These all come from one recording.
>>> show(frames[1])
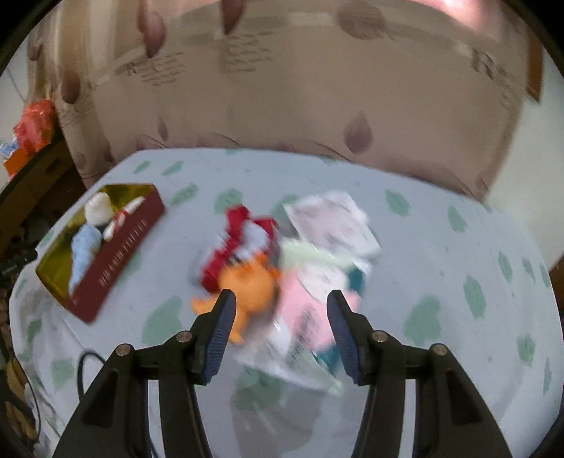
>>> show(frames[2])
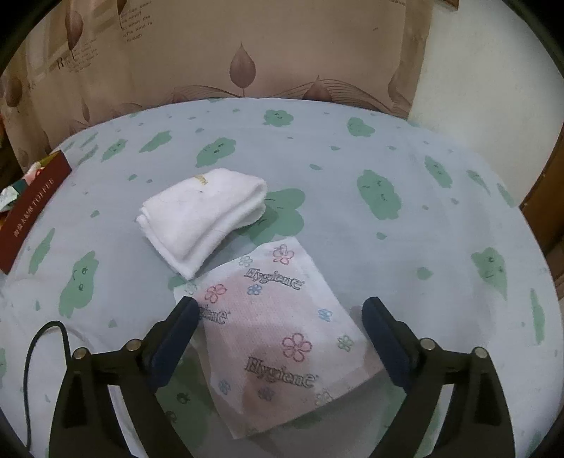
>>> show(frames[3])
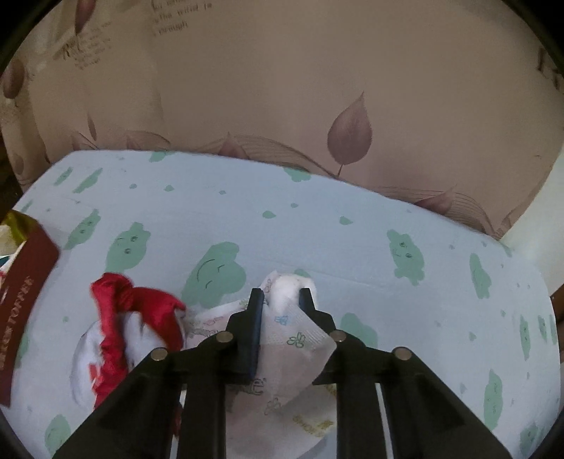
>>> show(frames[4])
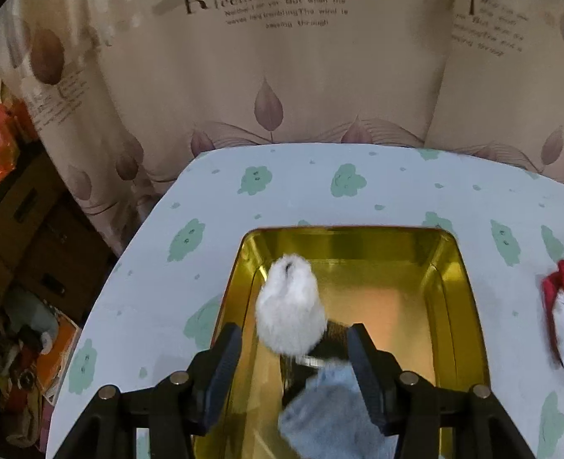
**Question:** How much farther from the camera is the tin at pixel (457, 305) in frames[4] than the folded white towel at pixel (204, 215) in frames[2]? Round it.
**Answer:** 2 centimeters

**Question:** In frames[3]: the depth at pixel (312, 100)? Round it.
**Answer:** 20 centimeters

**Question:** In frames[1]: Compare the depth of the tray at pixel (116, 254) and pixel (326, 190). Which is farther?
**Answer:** pixel (326, 190)

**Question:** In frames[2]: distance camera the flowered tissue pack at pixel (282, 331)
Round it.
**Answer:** 10 centimeters

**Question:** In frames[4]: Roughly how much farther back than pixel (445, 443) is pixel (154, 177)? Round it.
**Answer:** 38 centimeters

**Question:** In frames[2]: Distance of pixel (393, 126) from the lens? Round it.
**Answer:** 30 centimeters

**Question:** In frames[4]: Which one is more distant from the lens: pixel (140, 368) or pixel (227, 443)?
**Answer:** pixel (140, 368)

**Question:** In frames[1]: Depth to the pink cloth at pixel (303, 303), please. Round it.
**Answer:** 17 centimeters

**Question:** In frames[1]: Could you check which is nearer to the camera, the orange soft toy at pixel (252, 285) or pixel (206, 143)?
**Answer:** the orange soft toy at pixel (252, 285)

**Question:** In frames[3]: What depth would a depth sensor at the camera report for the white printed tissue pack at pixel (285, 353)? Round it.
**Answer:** 8 centimeters

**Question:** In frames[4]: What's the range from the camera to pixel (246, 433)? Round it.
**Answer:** 14 centimeters

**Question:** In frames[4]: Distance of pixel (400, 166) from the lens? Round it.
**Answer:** 32 centimeters

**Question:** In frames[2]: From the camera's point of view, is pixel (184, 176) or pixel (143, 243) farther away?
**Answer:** pixel (184, 176)

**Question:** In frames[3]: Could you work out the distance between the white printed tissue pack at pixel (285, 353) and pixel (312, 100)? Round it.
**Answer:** 24 centimeters

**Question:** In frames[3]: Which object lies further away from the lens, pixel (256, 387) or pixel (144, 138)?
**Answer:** pixel (144, 138)

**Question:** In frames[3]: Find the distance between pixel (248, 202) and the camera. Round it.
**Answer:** 23 centimeters

